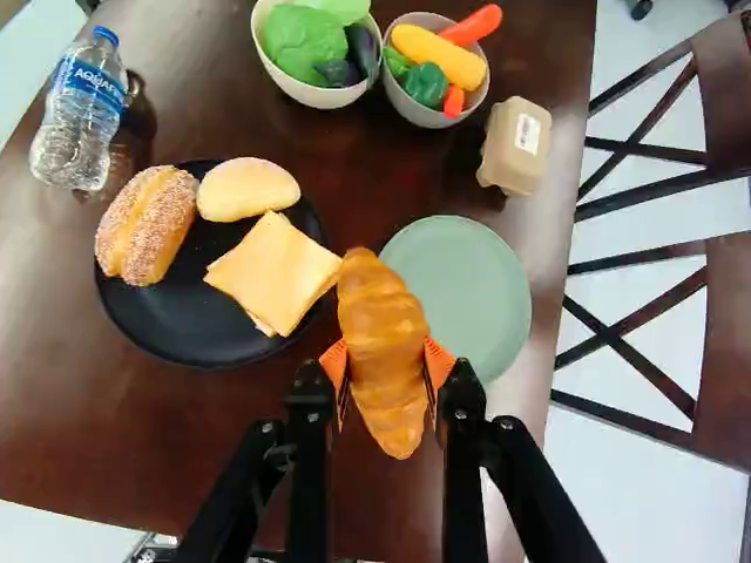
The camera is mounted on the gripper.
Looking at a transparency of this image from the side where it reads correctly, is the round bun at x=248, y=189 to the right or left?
left
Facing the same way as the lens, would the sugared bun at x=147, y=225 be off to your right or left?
left
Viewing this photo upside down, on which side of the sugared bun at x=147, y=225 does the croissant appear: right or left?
left
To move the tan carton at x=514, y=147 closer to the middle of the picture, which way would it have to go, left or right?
left
